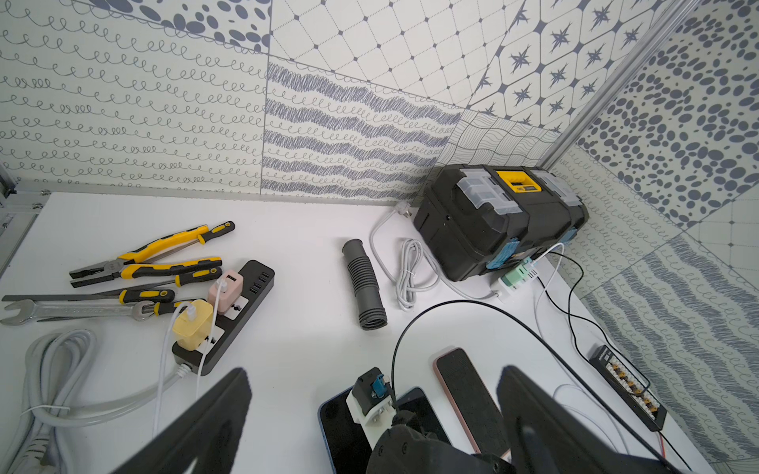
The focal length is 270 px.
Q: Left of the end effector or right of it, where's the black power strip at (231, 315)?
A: Left.
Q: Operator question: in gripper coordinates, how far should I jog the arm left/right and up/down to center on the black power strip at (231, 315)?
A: Left 20.2 centimetres, down 18.1 centimetres.
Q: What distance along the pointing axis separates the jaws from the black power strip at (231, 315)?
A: Approximately 22.4 centimetres.
